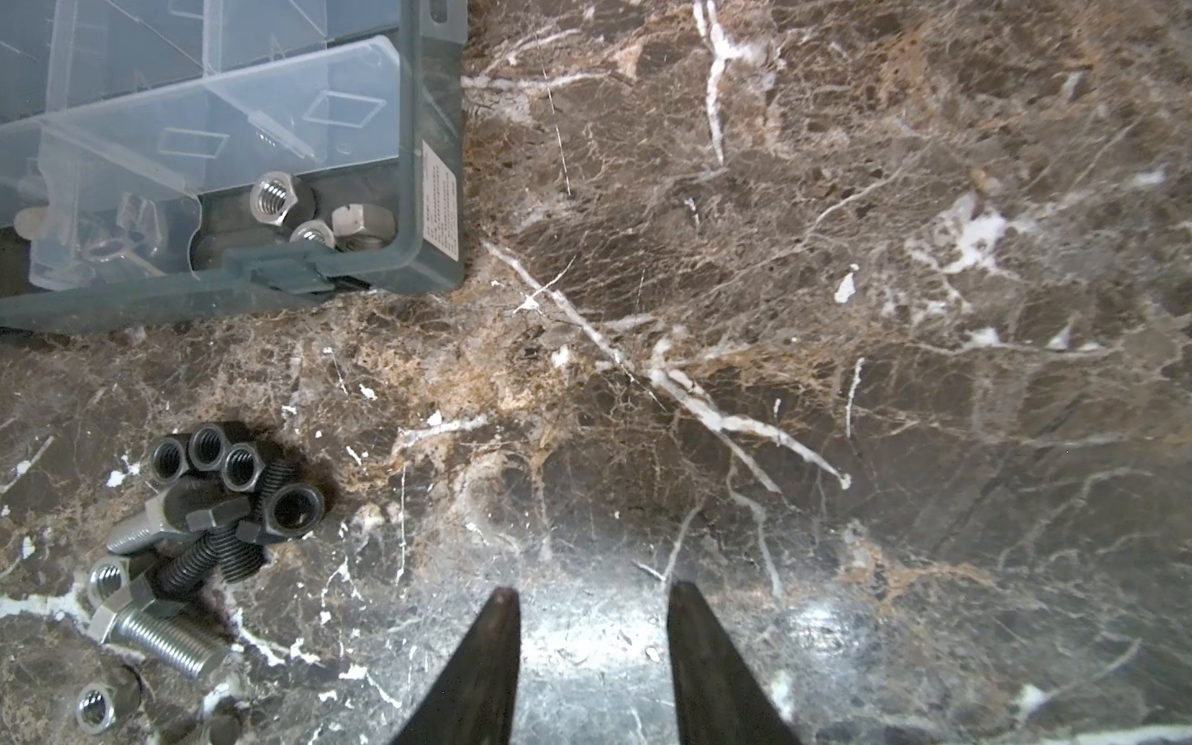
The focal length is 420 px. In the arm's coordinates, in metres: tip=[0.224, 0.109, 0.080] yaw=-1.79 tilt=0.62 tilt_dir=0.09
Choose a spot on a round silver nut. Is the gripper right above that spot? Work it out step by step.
Round silver nut: at (113, 570)
Going straight down, the gripper lands at: (631, 530)
Offset right in the image ≈ -0.243 m
Offset up in the image ≈ -0.025 m
Image right, in the arm's axes = (cos(yaw), sin(yaw)) = (cos(-1.79), sin(-1.79)) = (-0.217, -0.976)
Image up, in the arm's axes = (-sin(yaw), cos(yaw)) = (0.976, -0.217)
Move = offset right × image right + offset up × image up = -0.243 × (-0.217, -0.976) + (-0.025) × (0.976, -0.217) = (0.028, 0.243) m
Goal = tip + move = (0.224, 0.109) + (0.028, 0.243) = (0.252, 0.352) m
Length of the move = √(0.028² + 0.243²) = 0.245 m
Lined up (within 0.02 m)? 0.245 ≥ 0.02, so no
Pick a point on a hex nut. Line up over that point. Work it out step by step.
Hex nut: at (279, 197)
Going straight down, the gripper lands at: (631, 530)
Offset right in the image ≈ -0.165 m
Offset up in the image ≈ 0.139 m
Image right, in the arm's axes = (cos(yaw), sin(yaw)) = (cos(-1.79), sin(-1.79)) = (-0.217, -0.976)
Image up, in the arm's axes = (-sin(yaw), cos(yaw)) = (0.976, -0.217)
Move = offset right × image right + offset up × image up = -0.165 × (-0.217, -0.976) + 0.139 × (0.976, -0.217) = (0.171, 0.131) m
Goal = tip + move = (0.224, 0.109) + (0.171, 0.131) = (0.395, 0.240) m
Length of the move = √(0.171² + 0.131²) = 0.215 m
Lined up before the move (within 0.02 m)? 0.215 ≥ 0.02, so no
